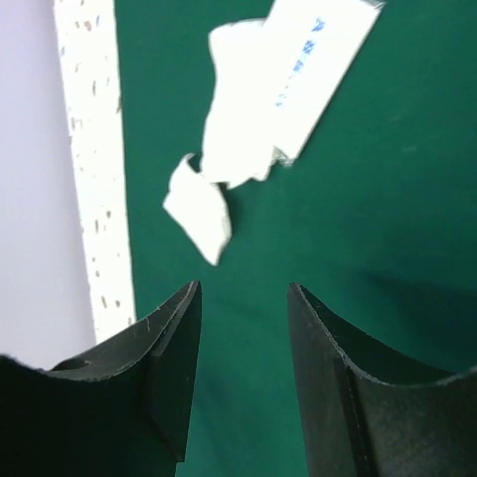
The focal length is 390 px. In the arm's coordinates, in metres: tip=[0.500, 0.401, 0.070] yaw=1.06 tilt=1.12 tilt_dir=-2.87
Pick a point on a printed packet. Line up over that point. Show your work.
Printed packet: pixel (319, 60)
Where the gripper would land: (324, 275)
Offset right in the image ~ -0.001 m
Offset up in the image ~ 0.090 m
Image right, in the arm's axes = (cos(yaw), sin(yaw)) = (cos(1.06), sin(1.06)) = (0.489, 0.872)
Image up, in the arm's axes = (-sin(yaw), cos(yaw)) = (-0.872, 0.489)
Move = offset right * image right + offset up * image up = -0.001 * (0.489, 0.872) + 0.090 * (-0.872, 0.489) = (-0.079, 0.043) m
New position = tip + move = (0.500, 0.401) + (-0.079, 0.043) = (0.421, 0.444) m
Distance to move = sqrt((-0.079)**2 + 0.043**2) = 0.090 m
Lined up before moving (within 0.02 m)? 0.090 >= 0.02, so no
